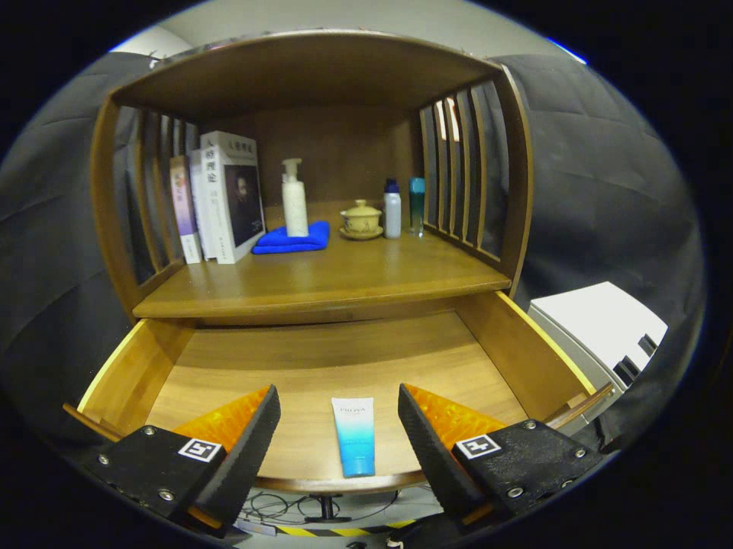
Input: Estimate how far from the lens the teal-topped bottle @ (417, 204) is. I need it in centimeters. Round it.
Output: 51 cm
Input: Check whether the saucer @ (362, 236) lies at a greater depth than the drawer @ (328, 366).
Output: yes
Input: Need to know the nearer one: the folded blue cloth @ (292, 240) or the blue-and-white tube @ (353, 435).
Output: the blue-and-white tube
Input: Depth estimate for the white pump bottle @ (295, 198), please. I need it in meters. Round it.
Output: 0.44 m
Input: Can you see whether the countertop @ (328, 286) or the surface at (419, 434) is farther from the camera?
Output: the countertop @ (328, 286)
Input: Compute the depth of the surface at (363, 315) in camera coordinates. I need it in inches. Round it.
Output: 16 in
